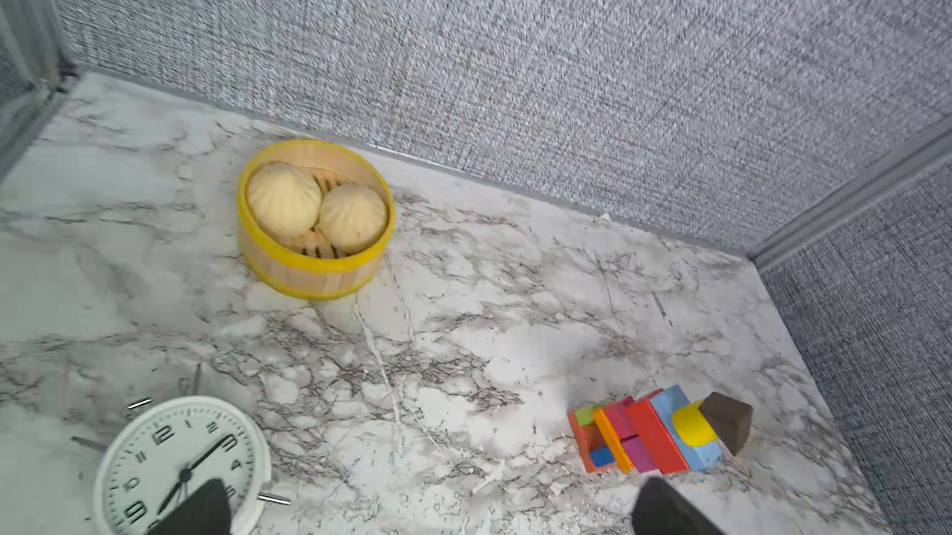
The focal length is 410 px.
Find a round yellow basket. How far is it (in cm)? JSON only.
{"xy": [303, 267], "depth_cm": 39.4}
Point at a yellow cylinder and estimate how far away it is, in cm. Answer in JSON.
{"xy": [693, 426], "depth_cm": 33.3}
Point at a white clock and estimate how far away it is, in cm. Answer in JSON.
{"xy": [192, 439], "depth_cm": 30.1}
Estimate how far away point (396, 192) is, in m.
0.57
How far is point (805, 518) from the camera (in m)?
0.52
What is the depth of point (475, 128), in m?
0.62
